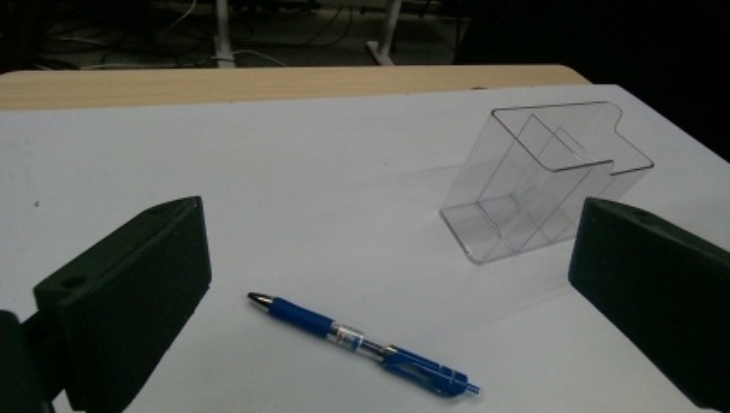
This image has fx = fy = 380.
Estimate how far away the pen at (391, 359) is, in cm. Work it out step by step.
Actual size ~ 14.7 cm
Edge pixels: (253, 302), (474, 393)
Size in the image = sqrt((474 - 253)**2 + (393 - 302)**2) = 239 px
Distance from the camera = focal length * actual size / size in the image = 380 * 14.7 / 239 = 23.4 cm
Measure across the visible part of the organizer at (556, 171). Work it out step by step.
Actual size ~ 16.0 cm
Edge pixels: (449, 228), (621, 116)
Size in the image = sqrt((621 - 449)**2 + (228 - 116)**2) = 205 px
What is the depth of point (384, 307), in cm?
25.2
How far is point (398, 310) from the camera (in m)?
0.25
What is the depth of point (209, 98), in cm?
39.2
